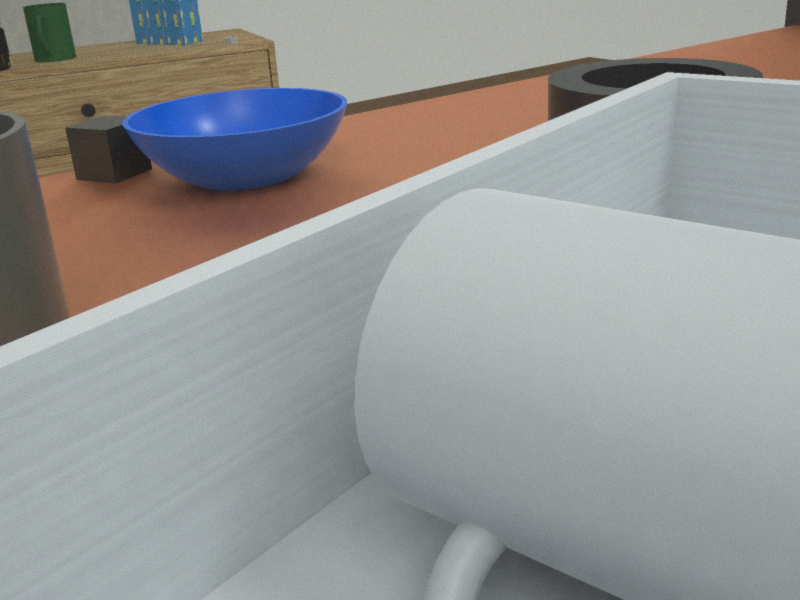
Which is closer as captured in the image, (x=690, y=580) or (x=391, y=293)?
(x=690, y=580)

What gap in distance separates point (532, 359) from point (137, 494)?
8.5 centimetres

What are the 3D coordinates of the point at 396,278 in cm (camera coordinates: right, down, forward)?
(-0.1, -0.4, 17.3)

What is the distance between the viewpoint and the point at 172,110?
55.1 cm

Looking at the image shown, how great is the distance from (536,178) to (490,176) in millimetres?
26

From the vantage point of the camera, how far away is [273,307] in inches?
7.75

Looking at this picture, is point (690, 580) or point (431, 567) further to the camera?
point (431, 567)

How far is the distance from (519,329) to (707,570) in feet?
0.16

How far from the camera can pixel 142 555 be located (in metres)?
0.18

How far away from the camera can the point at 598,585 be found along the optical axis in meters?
0.16

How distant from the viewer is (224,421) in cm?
19.3

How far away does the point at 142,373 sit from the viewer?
17.3 cm

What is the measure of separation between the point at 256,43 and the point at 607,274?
1.87 metres

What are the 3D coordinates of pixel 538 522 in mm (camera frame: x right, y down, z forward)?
(24, 39, 156)

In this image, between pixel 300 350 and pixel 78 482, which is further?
pixel 300 350

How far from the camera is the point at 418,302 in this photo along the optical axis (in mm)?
168

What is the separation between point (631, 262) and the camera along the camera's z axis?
0.15 m
